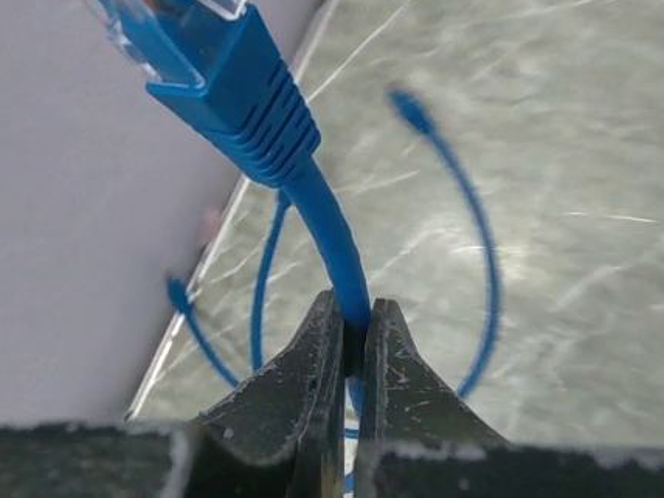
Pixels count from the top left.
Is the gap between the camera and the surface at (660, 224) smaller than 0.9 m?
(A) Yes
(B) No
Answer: (A) Yes
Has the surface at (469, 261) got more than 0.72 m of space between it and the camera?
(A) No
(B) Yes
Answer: (A) No
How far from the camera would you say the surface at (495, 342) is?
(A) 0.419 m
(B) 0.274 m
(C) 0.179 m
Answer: (A) 0.419 m
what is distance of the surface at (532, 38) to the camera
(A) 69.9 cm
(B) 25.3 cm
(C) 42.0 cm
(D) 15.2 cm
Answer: (C) 42.0 cm
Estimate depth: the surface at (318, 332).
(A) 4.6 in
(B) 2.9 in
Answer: (A) 4.6 in
